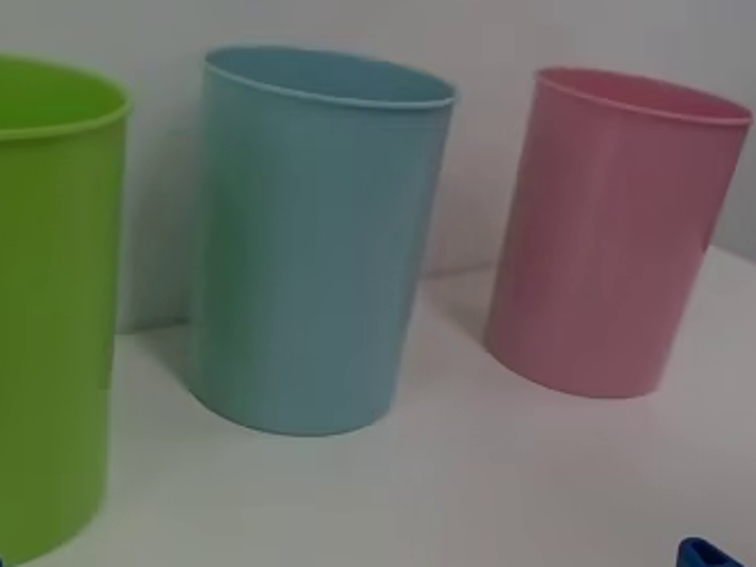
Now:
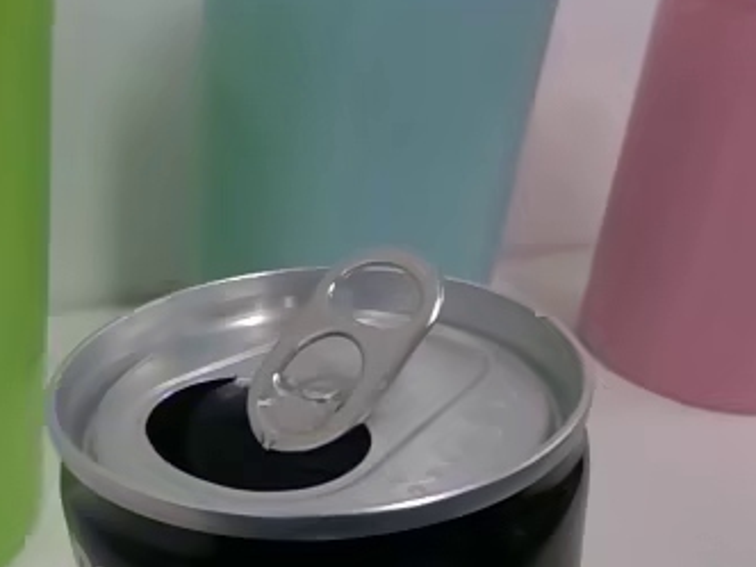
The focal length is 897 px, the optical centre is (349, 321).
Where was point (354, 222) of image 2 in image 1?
[312, 279]
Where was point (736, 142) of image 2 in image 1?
[586, 202]
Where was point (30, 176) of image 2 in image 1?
[110, 271]
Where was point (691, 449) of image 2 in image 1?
[561, 426]
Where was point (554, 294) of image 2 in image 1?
[468, 309]
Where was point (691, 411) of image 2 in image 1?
[565, 397]
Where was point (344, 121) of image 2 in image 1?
[304, 213]
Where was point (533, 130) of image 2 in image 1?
[448, 179]
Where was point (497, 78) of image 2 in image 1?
[407, 179]
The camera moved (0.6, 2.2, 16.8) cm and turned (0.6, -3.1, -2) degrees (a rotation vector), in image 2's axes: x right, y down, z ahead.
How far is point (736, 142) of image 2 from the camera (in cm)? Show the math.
Match in image 1: (586, 202)
Lens distortion: small
With the camera's turn undone = (586, 202) rotated by (-0.6, 3.1, 2) degrees = (642, 219)
Disparity in x = 642 - 736 = -94 px
Pixels from centre = 642 - 349 = 293 px
Depth = (focal length * move right - pixels from centre * move ahead) / disparity = (897 * 0.6 - 293 * 16.8) / (-94) = (538.2 - 4922.4) / (-94) = -4384.2 / (-94) = 46.6 cm
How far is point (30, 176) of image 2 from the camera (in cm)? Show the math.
Match in image 1: (110, 271)
Lens distortion: small
With the camera's turn undone = (110, 271) rotated by (-0.6, 3.1, 2) degrees = (163, 274)
Disparity in x = 163 - 30 = 133 px
Pixels from centre = 163 - 349 = -186 px
Depth = (focal length * move right - pixels from centre * move ahead) / disparity = (897 * 0.6 - (-186) * 16.8) / 133 = (538.2 - (-3124.8)) / 133 = 3663 / 133 = 27.5 cm
